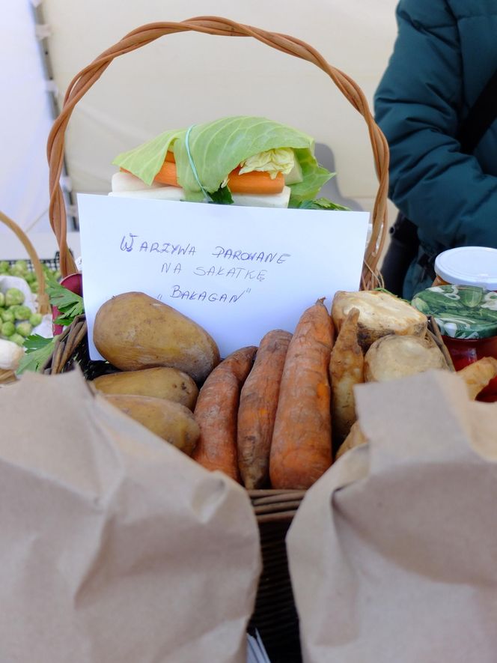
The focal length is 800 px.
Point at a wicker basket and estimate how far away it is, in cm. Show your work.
Position in the image: (75, 344)
Opposite edges: (188, 21), (278, 659)
Size in the image = sqrt((278 - 188)^2 + (659 - 21)^2) = 644 px
Real size ≈ 48.3 cm
Distance = focal length * real size / size in the image = 800 * 48.3 / 644 = 60.0 cm
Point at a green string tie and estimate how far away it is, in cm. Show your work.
Position in the image: (191, 161)
Opposite edges: (186, 129), (206, 198)
Size in the image = sqrt((206 - 186)^2 + (198 - 129)^2) = 72 px
Real size ≈ 5.9 cm
Distance = focal length * real size / size in the image = 800 * 5.9 / 72 = 65.6 cm
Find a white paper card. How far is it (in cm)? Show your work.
Position in the image: (219, 261)
Opposite edges: (82, 255), (361, 268)
Size in the image = sqrt((361 - 82)^2 + (268 - 255)^2) = 279 px
Real size ≈ 21.3 cm
Distance = focal length * real size / size in the image = 800 * 21.3 / 279 = 61.1 cm
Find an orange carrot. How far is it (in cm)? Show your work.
Position in the image: (304, 404)
Opposite edges: (295, 487), (319, 300)
Size in the image = sqrt((319 - 295)^2 + (487 - 300)^2) = 189 px
Real size ≈ 11.9 cm
Distance = focal length * real size / size in the image = 800 * 11.9 / 189 = 50.4 cm
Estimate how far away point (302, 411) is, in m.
0.50
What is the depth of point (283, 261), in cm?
61.1
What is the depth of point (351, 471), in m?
0.38
